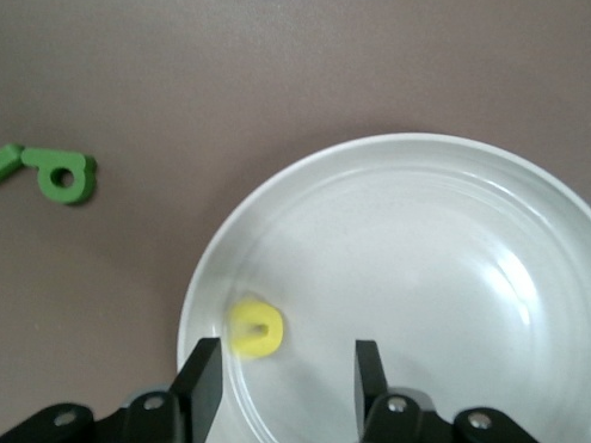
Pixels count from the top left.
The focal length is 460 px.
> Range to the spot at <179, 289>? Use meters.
0.230 m
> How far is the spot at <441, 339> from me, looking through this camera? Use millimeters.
211 mm
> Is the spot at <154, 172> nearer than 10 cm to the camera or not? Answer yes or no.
No
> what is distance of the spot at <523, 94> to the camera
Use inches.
7.8 in
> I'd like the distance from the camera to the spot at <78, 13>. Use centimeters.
21.9 cm
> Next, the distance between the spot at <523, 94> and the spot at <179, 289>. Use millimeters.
185 mm
